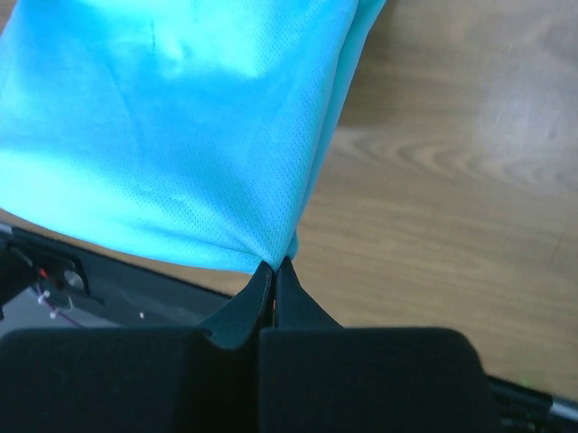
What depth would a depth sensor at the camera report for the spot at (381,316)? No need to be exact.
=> 309 millimetres
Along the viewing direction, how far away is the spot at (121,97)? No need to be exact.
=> 181 millimetres
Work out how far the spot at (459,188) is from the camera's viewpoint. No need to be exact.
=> 223 millimetres
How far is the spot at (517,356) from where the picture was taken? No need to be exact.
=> 282 millimetres
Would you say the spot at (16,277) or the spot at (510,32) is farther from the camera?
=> the spot at (16,277)
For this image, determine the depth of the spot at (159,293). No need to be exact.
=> 411 millimetres
